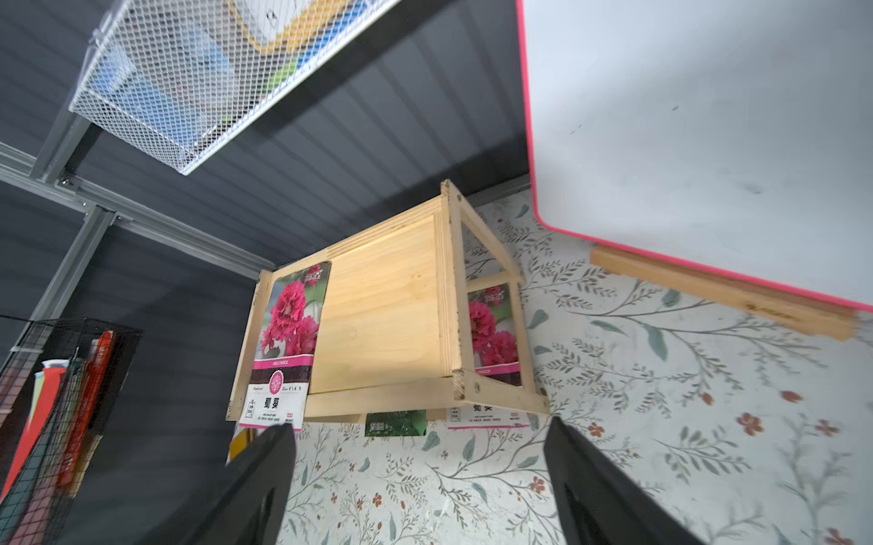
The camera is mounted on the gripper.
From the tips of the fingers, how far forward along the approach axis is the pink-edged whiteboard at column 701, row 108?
7.9 inches.
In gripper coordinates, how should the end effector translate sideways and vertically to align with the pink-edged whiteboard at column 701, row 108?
Right: 8.4 inches, then up: 3.3 inches.
